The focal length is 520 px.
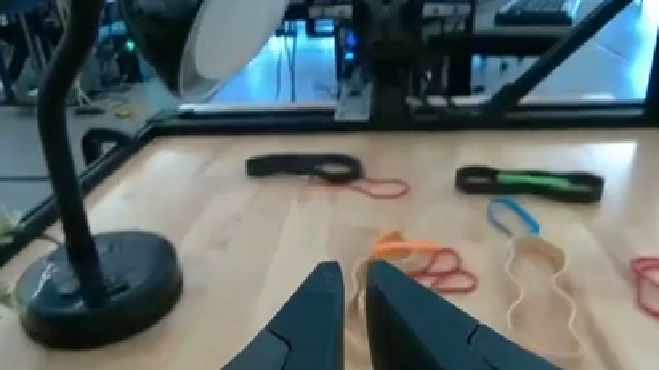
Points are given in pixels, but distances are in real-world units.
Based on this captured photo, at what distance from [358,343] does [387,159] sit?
339 mm

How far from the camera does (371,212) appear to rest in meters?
0.532

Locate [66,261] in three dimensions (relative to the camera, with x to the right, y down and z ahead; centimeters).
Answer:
(-21.2, 6.2, 40.6)

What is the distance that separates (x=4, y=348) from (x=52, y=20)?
186.23 inches

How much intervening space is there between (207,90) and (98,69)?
16.382 feet

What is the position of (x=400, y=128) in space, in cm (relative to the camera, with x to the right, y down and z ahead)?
(10.0, -8.0, 75.2)

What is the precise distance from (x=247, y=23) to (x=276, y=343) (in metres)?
0.258

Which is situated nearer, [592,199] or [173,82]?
[173,82]

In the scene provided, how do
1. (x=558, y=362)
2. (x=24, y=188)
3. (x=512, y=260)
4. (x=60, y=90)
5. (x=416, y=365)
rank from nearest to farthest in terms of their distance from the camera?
(x=416, y=365) < (x=558, y=362) < (x=60, y=90) < (x=512, y=260) < (x=24, y=188)

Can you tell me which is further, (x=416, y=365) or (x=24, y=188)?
(x=24, y=188)

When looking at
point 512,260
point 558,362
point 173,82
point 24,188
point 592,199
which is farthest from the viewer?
point 24,188

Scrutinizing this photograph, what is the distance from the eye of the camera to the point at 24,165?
3189 millimetres

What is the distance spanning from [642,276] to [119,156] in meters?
0.602

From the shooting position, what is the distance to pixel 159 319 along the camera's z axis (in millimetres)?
384

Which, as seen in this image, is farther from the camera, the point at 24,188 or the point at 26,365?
the point at 24,188

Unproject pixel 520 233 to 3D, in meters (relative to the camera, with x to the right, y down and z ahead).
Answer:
(0.172, 0.044, 0.479)

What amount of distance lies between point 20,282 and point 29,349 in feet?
0.180

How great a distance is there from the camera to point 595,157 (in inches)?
24.85

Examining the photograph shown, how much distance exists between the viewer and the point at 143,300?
371mm

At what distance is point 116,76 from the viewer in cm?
493.1

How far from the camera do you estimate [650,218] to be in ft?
1.618

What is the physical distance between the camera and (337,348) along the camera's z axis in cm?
7.1

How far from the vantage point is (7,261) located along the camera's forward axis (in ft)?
1.521
